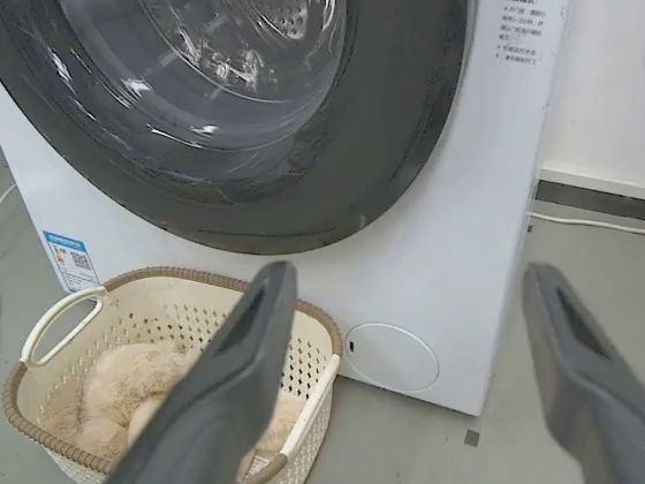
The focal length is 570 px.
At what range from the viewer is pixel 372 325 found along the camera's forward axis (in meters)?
0.626

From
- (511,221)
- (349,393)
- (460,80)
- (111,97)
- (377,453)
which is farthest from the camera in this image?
(349,393)

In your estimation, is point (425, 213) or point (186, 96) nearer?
point (425, 213)

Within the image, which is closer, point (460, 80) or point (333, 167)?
point (460, 80)

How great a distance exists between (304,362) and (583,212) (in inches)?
25.18

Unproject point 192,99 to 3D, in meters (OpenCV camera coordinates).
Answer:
(-0.129, -0.145, 0.594)

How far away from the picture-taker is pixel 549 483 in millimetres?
609

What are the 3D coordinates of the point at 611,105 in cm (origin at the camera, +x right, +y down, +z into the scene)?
(47.5, -22.7, 88.5)

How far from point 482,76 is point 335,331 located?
30.7cm

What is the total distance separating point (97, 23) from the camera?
580 mm

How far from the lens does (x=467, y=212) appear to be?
1.600 ft

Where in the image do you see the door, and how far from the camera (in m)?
[408,9], 0.376 m

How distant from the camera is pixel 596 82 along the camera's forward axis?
876mm

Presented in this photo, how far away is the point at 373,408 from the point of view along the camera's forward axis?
0.705 metres

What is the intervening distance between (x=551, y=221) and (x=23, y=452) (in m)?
0.867

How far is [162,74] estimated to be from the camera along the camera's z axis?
599mm

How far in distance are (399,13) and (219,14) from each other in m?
0.217

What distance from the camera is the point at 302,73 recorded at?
51.9 cm
